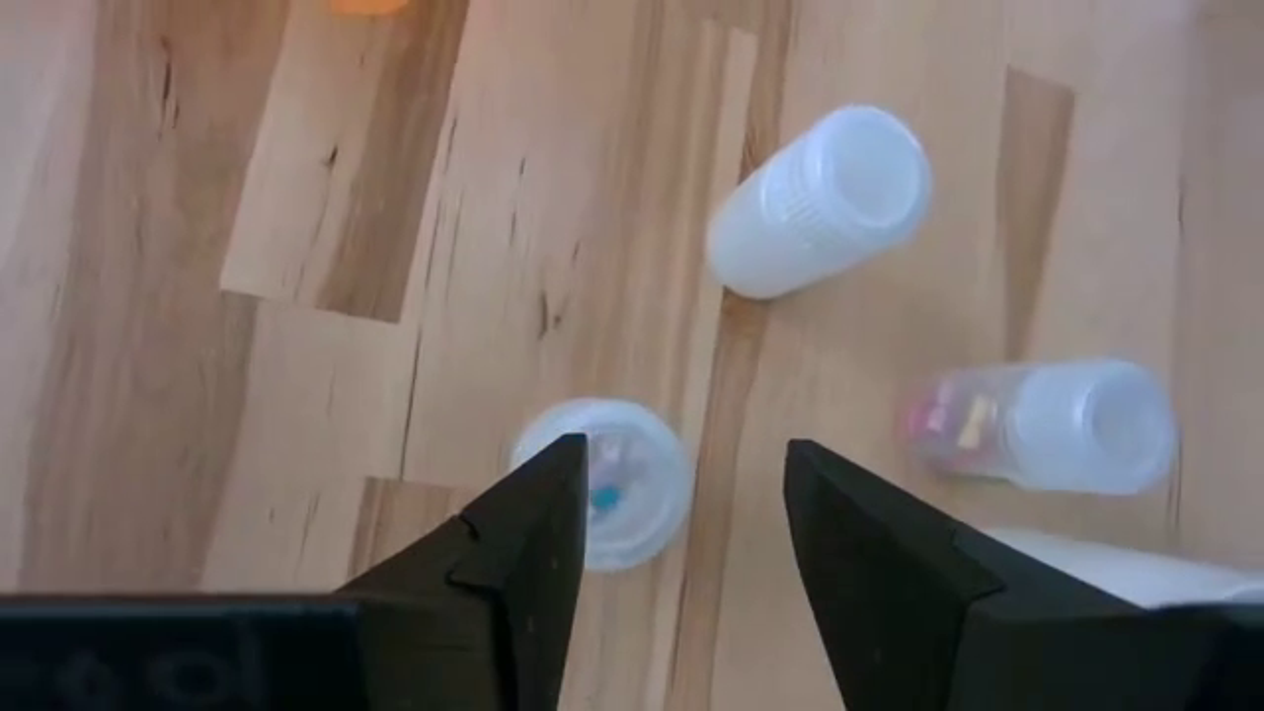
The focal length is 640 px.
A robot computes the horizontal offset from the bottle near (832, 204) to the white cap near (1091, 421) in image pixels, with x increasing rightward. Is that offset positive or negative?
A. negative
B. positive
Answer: B
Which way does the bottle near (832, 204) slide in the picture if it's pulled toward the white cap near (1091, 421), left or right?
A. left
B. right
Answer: B
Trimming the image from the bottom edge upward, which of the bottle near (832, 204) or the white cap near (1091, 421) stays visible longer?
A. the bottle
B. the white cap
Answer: A
